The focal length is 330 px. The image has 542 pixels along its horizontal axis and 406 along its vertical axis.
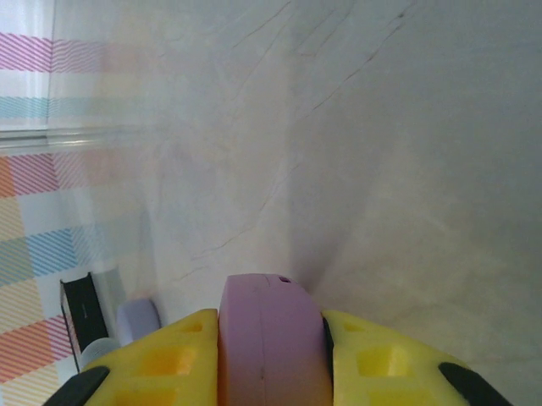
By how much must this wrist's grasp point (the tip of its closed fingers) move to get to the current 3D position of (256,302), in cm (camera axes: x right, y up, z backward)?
(-0.4, 1.2, 1.4)

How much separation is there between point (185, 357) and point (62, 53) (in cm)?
44.9

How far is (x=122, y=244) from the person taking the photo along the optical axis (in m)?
0.327

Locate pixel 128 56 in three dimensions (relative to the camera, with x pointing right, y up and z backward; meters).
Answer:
(-0.092, 0.098, -0.219)

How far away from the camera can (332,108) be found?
95 millimetres

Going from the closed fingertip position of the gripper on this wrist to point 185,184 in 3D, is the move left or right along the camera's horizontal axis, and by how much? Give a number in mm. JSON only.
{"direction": "left", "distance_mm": 46}

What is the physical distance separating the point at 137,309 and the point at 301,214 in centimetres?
20.6

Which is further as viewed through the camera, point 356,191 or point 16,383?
point 16,383

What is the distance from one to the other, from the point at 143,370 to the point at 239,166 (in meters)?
0.089

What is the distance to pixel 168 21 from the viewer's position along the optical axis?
164mm

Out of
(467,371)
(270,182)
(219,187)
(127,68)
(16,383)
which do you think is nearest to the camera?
(467,371)

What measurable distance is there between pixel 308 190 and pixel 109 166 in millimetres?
260

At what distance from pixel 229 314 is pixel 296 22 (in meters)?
0.085

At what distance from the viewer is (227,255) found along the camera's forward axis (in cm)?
16.0

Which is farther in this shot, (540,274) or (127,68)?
(127,68)

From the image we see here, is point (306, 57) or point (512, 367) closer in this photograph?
point (512, 367)

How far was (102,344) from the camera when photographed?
40.5 cm

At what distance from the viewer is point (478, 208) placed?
0.229 ft

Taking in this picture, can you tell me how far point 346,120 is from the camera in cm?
9.2

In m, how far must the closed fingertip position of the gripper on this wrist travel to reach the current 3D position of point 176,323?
0.027

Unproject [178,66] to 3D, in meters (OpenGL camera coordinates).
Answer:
(-0.044, 0.069, -0.165)

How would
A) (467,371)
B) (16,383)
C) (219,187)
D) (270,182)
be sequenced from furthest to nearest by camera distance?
(16,383) > (219,187) > (270,182) > (467,371)

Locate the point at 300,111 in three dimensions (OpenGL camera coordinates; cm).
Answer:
(1.0, 2.9, -10.5)

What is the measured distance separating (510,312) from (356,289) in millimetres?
40

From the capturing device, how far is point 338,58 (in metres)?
0.090

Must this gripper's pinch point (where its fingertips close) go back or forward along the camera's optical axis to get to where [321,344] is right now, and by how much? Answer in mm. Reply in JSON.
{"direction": "back", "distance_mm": 21}

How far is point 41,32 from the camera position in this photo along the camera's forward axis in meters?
0.436
